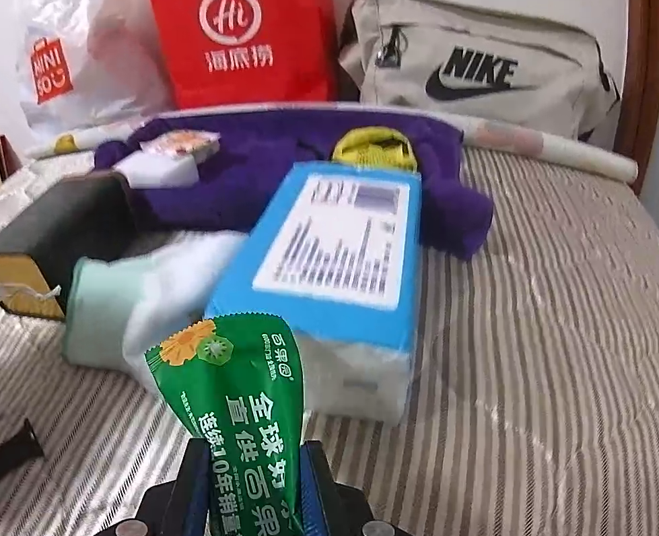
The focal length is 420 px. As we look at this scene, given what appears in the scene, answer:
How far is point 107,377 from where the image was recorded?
21.3 centimetres

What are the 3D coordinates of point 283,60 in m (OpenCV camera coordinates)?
(-0.049, -0.279, 0.502)

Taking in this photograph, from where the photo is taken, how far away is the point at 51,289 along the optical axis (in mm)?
230

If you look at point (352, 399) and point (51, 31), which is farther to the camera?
point (51, 31)

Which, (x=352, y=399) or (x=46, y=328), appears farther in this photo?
(x=46, y=328)

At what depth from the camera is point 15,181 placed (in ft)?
1.654

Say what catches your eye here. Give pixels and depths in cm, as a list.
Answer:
- green snack packet (257, 466): 10.4 cm
- blue tissue pack (333, 252): 19.7 cm

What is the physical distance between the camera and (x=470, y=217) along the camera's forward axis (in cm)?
27.7

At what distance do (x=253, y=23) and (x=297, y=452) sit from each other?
1.738 feet

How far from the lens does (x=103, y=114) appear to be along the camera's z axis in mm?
518

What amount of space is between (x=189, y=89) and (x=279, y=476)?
1.904ft

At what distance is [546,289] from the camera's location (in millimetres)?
271

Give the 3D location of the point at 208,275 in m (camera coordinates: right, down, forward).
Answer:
(-0.064, 0.003, 0.213)

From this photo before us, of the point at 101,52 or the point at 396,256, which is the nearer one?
the point at 396,256

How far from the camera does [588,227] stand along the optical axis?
1.134 feet

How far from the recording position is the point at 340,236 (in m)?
0.208

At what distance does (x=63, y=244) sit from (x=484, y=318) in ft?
0.918

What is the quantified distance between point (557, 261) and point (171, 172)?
13.22 inches
